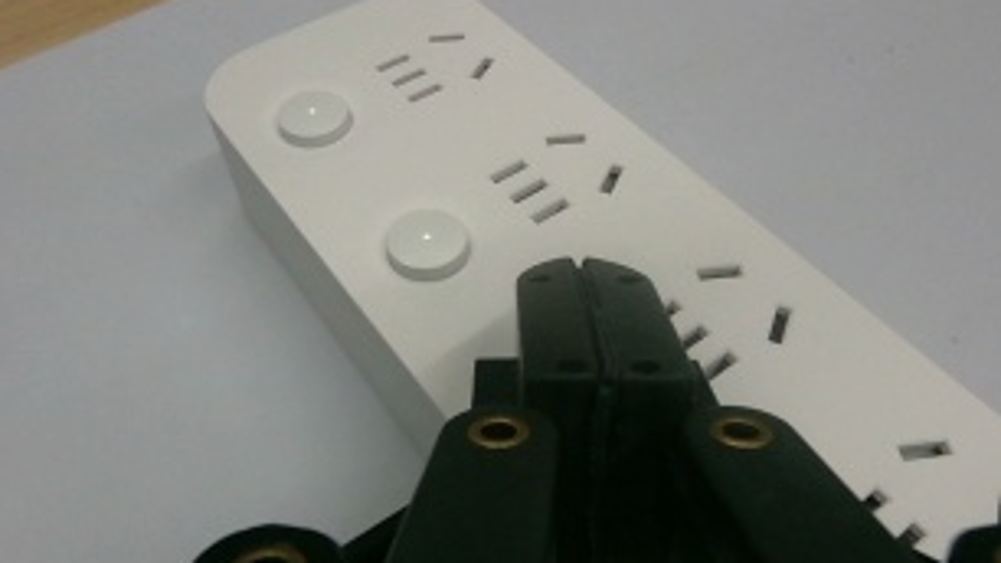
Q: Find the true width of the round white button near [426, 237].
A: approx. 0.6 in
Q: Quick one: depth of the round white button near [426, 237]?
A: approx. 4.8 in
Q: If you stretched a string from the power strip near [436, 165] straight to the round white button near [426, 237], how long would it be?
A: approx. 0.8 in
